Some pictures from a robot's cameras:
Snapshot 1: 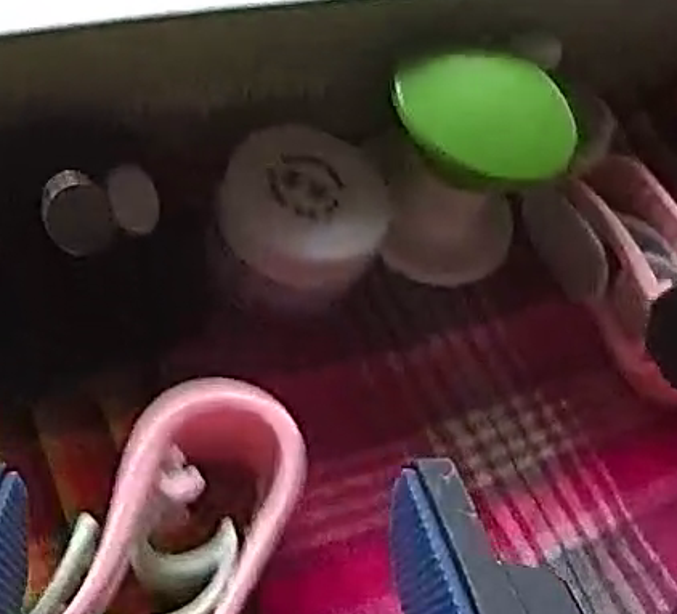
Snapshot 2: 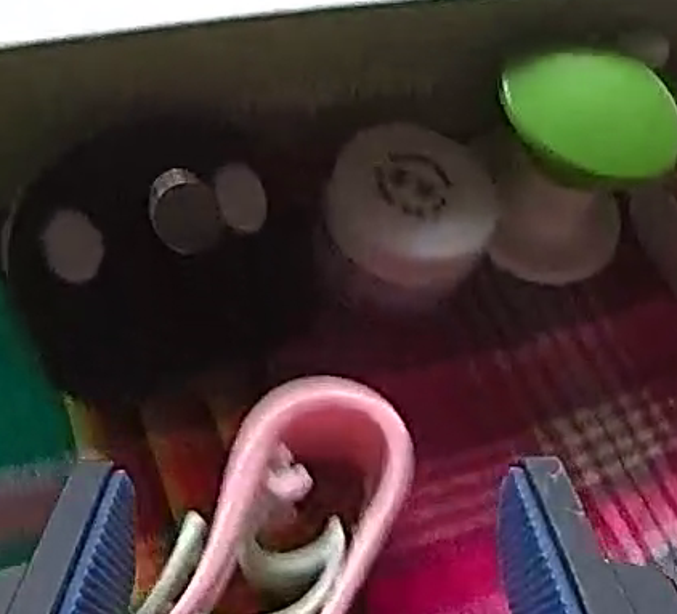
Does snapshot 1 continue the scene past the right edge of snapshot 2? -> Yes.
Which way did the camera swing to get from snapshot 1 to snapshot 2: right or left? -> Left.
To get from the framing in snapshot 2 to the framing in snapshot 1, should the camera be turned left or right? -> Right.
